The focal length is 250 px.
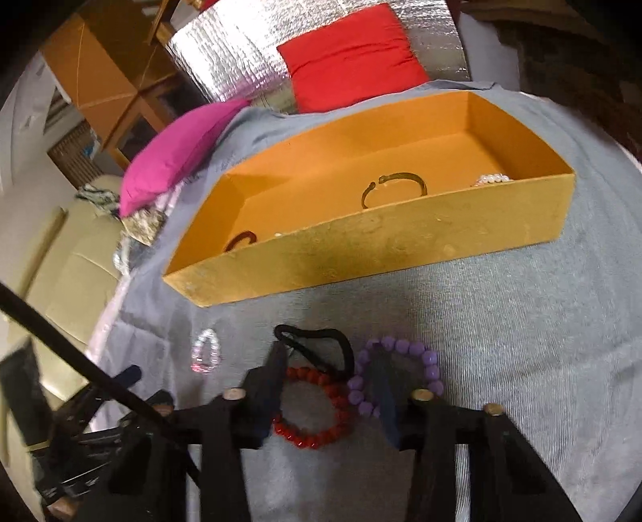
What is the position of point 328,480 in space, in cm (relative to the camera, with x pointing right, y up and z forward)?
(0.2, -11.9, 11.5)

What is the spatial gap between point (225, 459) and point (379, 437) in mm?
101

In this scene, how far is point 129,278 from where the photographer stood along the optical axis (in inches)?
22.00

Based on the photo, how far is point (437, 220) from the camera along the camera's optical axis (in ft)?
0.428

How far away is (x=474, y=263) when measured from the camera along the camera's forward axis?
0.503 ft

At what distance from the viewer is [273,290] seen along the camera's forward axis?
0.697 ft

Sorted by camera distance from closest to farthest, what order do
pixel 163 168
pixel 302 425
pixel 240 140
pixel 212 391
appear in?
1. pixel 302 425
2. pixel 212 391
3. pixel 163 168
4. pixel 240 140

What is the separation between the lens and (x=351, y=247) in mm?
158

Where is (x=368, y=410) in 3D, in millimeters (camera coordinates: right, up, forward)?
(25, -72, 127)

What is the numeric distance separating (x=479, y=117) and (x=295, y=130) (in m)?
0.400

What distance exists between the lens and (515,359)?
0.109 metres

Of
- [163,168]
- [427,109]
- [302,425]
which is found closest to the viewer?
[302,425]

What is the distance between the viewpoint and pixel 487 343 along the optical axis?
0.122m

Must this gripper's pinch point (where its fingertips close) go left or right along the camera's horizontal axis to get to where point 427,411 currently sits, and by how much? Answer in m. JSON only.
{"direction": "right", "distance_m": 0.032}

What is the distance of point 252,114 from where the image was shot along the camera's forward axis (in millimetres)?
506

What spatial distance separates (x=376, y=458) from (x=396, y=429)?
72 mm

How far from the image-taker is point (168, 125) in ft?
2.130

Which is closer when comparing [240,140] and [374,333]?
[374,333]

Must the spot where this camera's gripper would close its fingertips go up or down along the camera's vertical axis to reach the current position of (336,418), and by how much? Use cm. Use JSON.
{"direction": "down", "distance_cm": 4.6}

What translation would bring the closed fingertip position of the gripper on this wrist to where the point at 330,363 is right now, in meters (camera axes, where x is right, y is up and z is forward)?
(0.002, -0.017, 0.031)

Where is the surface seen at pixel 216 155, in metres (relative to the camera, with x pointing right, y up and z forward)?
(-0.267, 0.313, 0.507)

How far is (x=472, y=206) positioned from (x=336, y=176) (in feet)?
0.674

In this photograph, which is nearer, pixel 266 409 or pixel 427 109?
pixel 266 409

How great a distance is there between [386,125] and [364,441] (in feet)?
1.032

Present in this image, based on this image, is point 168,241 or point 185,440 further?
point 168,241

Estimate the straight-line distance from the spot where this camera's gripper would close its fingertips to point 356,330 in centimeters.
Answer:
4.3

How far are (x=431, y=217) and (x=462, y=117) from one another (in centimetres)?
21.8
